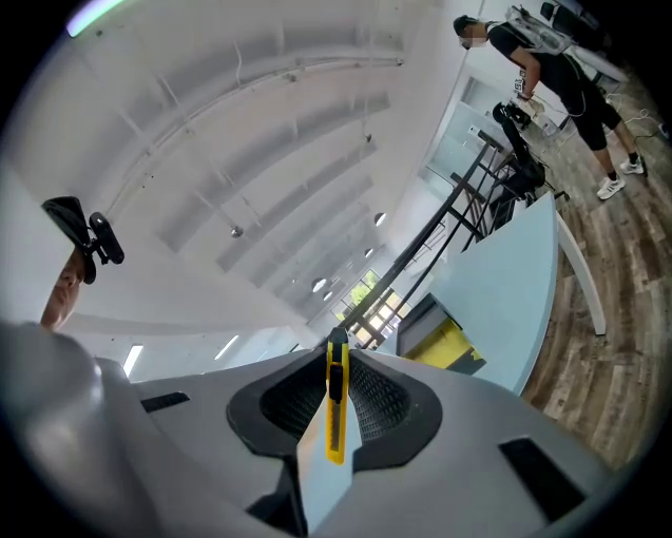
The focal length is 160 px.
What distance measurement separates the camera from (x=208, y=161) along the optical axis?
5.822 feet

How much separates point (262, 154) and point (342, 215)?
3771 millimetres

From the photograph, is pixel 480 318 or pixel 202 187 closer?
pixel 480 318

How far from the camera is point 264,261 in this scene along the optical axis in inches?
178.10

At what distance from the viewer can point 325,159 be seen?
365.4cm

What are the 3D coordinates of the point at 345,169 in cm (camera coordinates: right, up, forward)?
(27.4, 295.3, 429.8)

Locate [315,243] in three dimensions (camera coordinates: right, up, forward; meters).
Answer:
(-0.727, 0.938, 5.739)

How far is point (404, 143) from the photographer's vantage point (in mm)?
3897

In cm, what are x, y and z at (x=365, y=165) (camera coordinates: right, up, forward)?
(98.3, 349.9, 479.9)

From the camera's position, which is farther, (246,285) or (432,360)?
(246,285)

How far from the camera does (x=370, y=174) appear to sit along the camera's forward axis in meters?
5.43

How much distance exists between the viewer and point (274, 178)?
3.05m

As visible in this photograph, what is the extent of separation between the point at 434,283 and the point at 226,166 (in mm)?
3205

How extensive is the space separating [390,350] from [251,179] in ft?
10.42

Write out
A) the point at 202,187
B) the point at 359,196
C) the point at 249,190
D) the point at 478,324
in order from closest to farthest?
the point at 478,324 → the point at 202,187 → the point at 249,190 → the point at 359,196

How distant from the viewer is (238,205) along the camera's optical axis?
2777 millimetres

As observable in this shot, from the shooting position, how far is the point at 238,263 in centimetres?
380.1

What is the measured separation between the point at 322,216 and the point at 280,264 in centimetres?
207.0

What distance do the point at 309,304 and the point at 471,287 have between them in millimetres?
7198

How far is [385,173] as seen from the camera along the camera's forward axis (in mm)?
5131

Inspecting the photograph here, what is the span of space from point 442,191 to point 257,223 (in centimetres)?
595.9

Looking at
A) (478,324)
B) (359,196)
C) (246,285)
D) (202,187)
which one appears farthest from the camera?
(359,196)

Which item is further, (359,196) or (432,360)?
(359,196)
